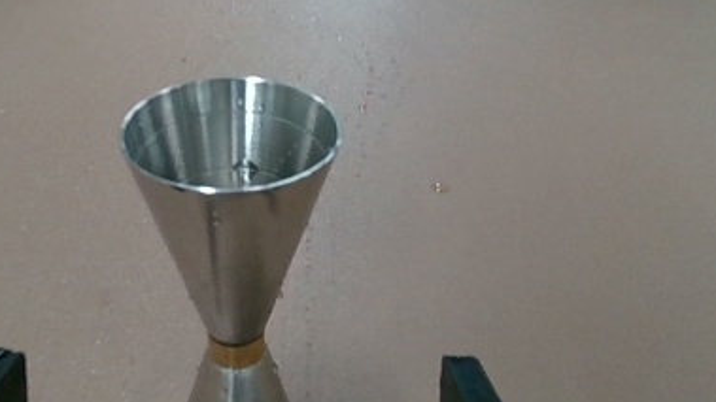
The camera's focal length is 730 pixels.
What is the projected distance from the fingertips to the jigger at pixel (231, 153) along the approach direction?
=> around 0.7 inches
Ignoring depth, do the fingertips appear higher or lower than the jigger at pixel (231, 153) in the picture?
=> lower
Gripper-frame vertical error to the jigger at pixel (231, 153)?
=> up by 1.8 inches
